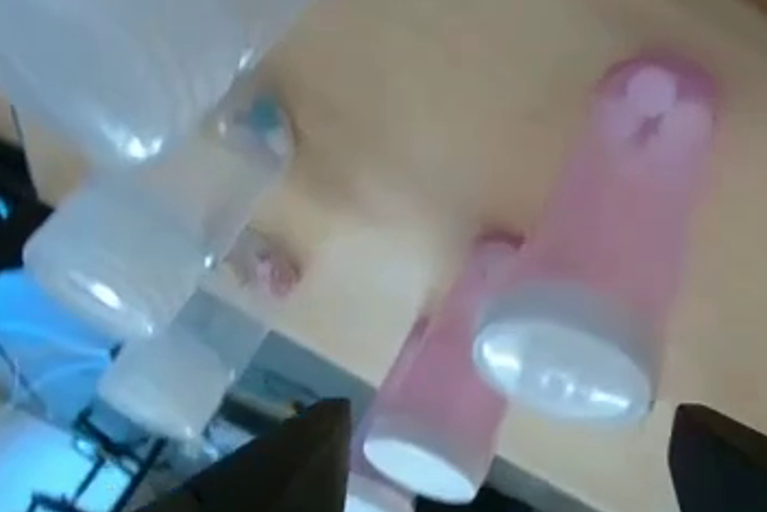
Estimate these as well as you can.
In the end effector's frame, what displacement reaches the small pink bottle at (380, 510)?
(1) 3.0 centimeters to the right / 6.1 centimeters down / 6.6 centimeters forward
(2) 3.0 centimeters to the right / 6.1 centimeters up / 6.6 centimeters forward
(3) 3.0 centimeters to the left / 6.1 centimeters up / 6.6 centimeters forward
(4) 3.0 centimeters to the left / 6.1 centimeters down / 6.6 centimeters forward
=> 4
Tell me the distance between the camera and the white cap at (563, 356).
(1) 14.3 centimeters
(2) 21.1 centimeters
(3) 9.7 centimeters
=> 3
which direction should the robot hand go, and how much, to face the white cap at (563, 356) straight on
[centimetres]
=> 0.5 centimeters to the right / 1.6 centimeters up
